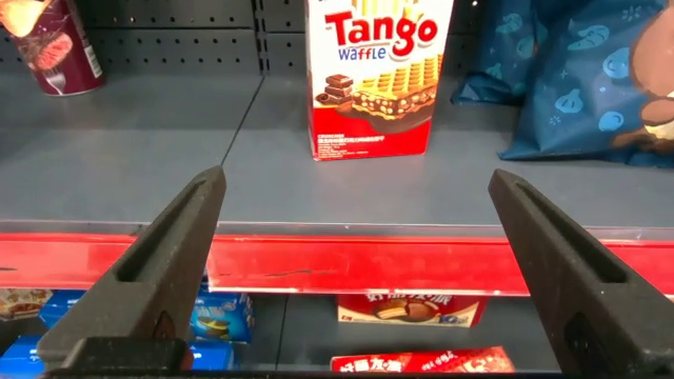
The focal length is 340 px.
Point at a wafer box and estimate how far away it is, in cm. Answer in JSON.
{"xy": [374, 75], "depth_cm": 29.0}
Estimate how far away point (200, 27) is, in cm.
46.7
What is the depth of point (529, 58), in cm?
37.6
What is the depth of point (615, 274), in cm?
7.8
